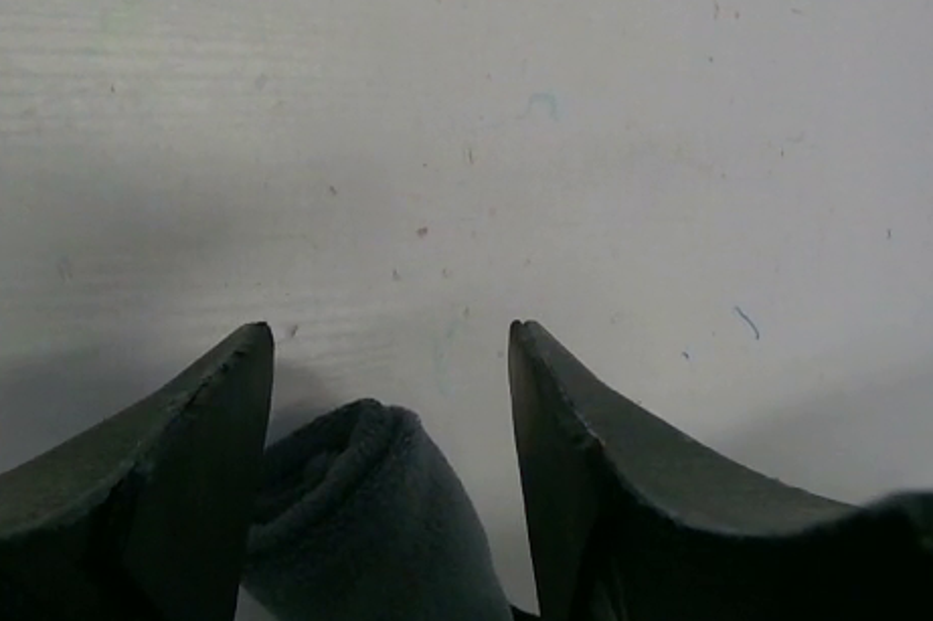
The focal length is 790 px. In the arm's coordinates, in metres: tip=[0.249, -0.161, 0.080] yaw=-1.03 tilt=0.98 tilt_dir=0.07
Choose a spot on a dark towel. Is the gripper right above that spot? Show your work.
Dark towel: pixel (367, 541)
Spot straight below the gripper: (246, 291)
Error right in the picture ≈ 0.019 m
Error up in the picture ≈ -0.060 m
Picture right, in the arm's axes = (cos(yaw), sin(yaw)) = (cos(-1.03), sin(-1.03)) = (0.515, -0.857)
Picture up, in the arm's axes = (-sin(yaw), cos(yaw)) = (0.857, 0.515)
Move = error right × picture right + error up × picture up = 0.019 × (0.515, -0.857) + (-0.060) × (0.857, 0.515) = (-0.042, -0.047) m
New position = tip + move = (0.249, -0.161) + (-0.042, -0.047) = (0.207, -0.208) m
Length of the move = √((-0.042)² + (-0.047)²) = 0.063 m
Lined up (within 0.02 m)? 0.063 ≥ 0.02, so no
